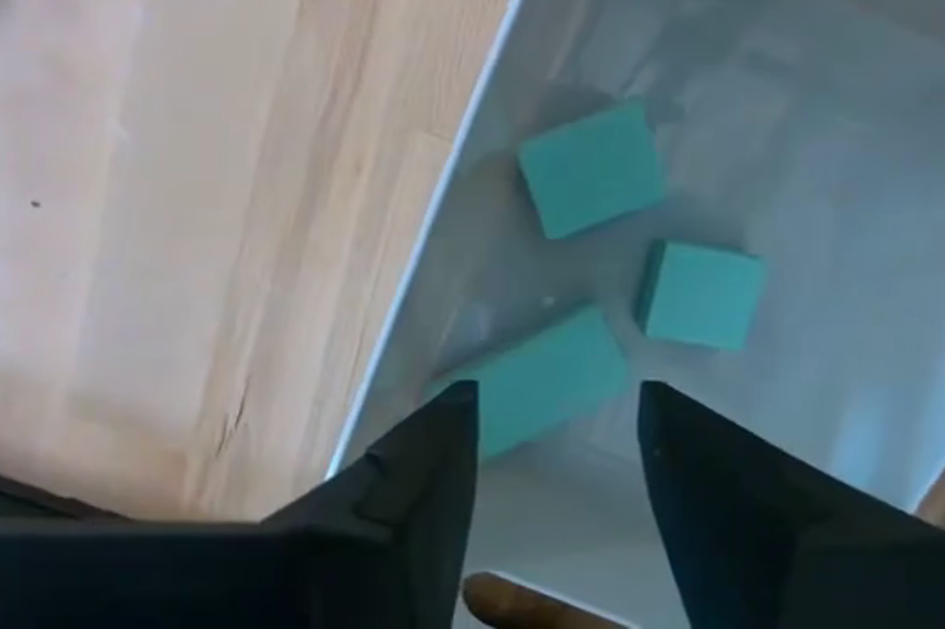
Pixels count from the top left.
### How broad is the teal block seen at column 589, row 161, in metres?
The teal block seen at column 589, row 161 is roughly 0.038 m across.

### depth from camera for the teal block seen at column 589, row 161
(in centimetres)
The z-distance from the camera to the teal block seen at column 589, row 161 is 16.5 cm.

